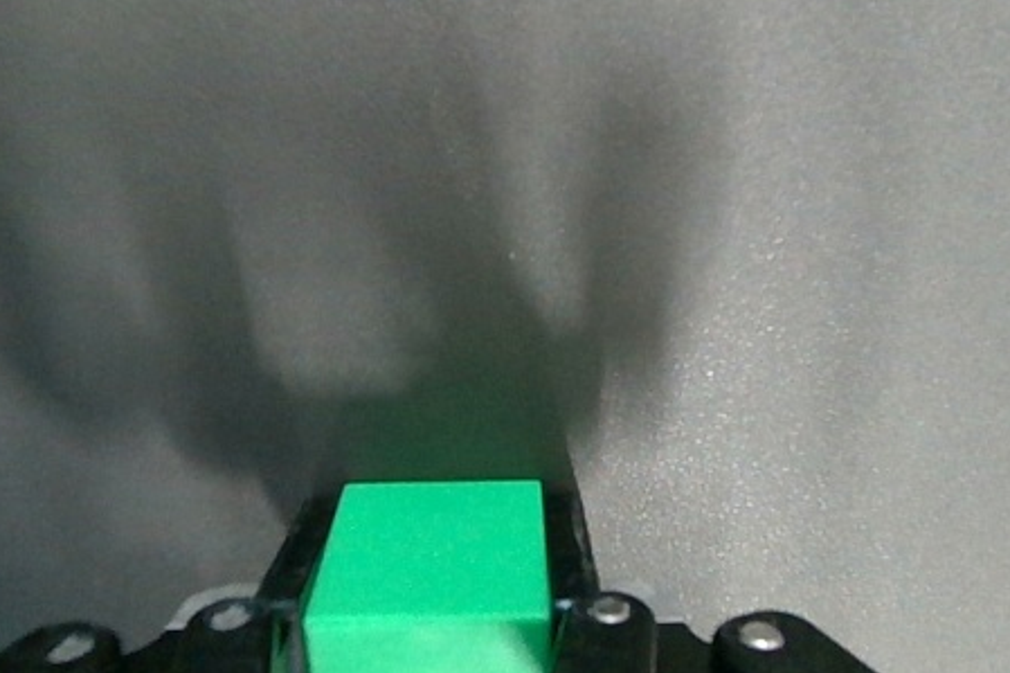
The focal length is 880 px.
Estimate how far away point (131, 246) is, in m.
0.136
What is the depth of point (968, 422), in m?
0.146
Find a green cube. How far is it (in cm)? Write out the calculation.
Position in the image: (428, 629)
Opposite edges: (302, 631), (549, 631)
Size in pixels = 549 − 302 = 247 px
Real size ≈ 3.4 cm
Distance from the camera = focal length × real size ÷ size in pixels = 880 × 3.4 ÷ 247 = 12.1 cm
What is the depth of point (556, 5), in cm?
12.4
